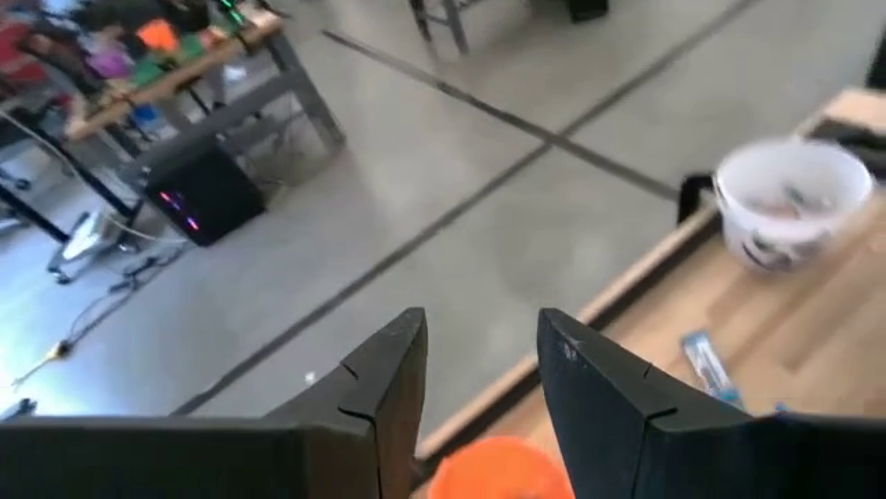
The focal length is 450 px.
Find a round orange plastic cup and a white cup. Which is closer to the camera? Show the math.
Round orange plastic cup: pixel (496, 469), depth ≈ 45.4 cm
White cup: pixel (777, 167), depth ≈ 58.2 cm
Compare the depths: 45.4 < 58.2
Closer: round orange plastic cup
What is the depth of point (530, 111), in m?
2.59
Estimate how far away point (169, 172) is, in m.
2.44
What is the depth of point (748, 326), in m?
0.55
